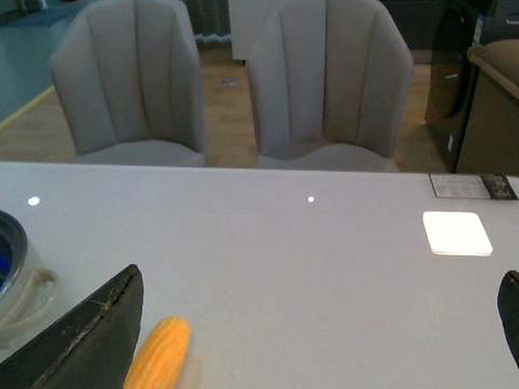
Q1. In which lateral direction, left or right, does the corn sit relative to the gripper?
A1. Left, as far as I can tell.

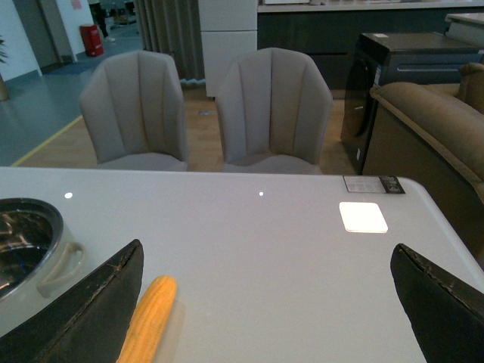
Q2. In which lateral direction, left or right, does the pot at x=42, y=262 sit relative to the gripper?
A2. Left, as far as I can tell.

